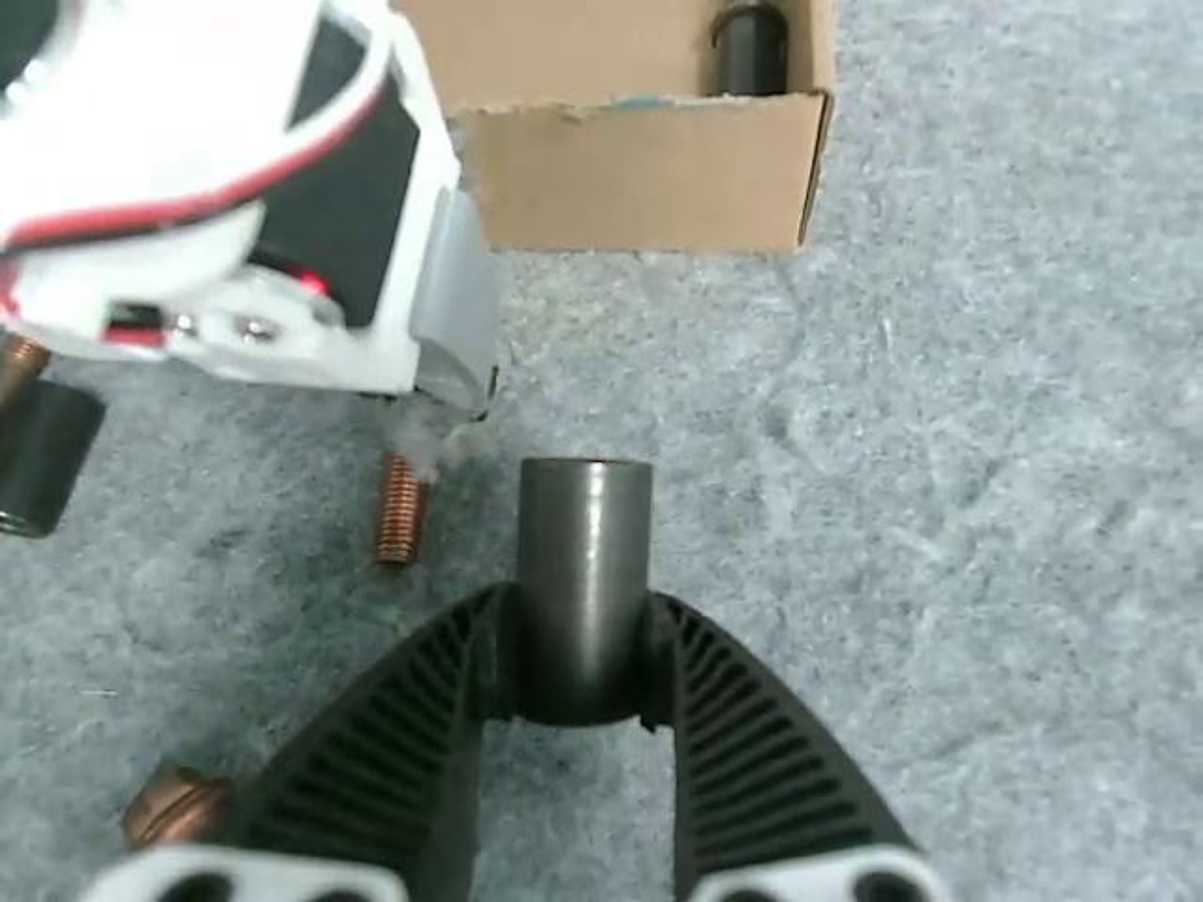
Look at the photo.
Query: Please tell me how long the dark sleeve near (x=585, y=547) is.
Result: 3.4 centimetres.
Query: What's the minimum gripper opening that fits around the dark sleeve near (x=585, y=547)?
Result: 1.8 centimetres.
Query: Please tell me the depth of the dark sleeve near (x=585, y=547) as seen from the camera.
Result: 10.6 centimetres.
